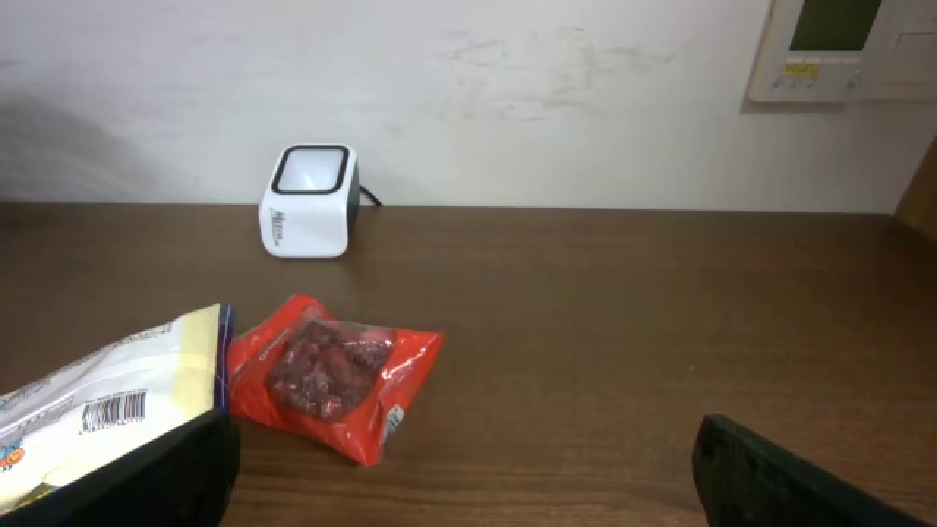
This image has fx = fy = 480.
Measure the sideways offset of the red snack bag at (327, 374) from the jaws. Approximately 3.4 inches left.
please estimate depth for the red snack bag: Somewhere near 11.5 inches.
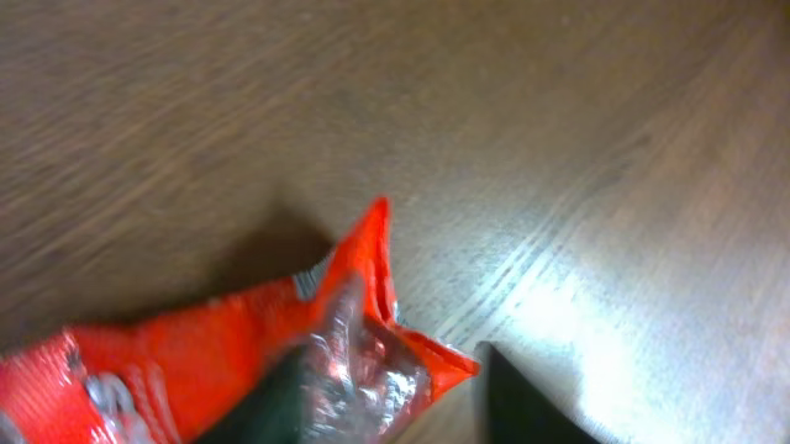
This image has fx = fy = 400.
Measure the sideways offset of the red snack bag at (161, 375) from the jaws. Approximately 3.1 inches left.
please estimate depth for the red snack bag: Somewhere near 5.3 inches.
